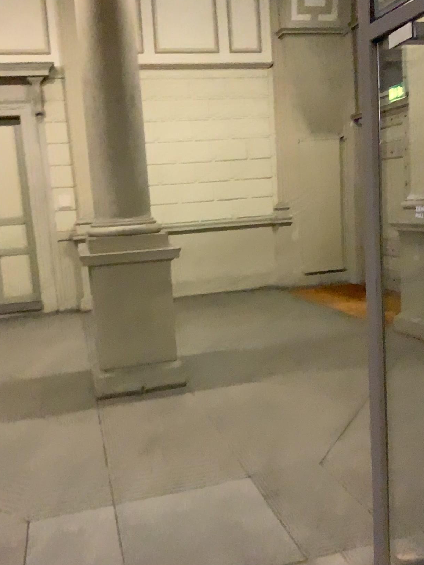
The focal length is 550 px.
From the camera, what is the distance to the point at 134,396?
4967mm

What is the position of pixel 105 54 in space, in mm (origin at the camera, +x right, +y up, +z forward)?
(-943, 2019, 4854)

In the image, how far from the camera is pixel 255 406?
456 centimetres

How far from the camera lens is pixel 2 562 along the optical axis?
279 centimetres

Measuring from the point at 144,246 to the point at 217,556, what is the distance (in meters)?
2.88

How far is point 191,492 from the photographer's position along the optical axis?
3.33 m

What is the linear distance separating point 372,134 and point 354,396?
299cm

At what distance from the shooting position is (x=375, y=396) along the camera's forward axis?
232cm

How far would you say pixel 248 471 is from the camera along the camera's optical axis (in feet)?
11.6

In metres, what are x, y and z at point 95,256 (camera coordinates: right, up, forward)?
(-1.03, 0.23, 4.84)

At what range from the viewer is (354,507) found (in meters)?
3.08

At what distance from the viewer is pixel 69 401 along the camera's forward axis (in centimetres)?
494

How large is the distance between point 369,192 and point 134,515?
2190 mm

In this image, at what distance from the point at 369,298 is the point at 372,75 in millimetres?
870

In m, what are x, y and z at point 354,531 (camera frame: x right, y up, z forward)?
(0.73, -1.28, 2.88)

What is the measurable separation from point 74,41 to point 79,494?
149 inches

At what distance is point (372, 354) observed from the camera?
2262 mm
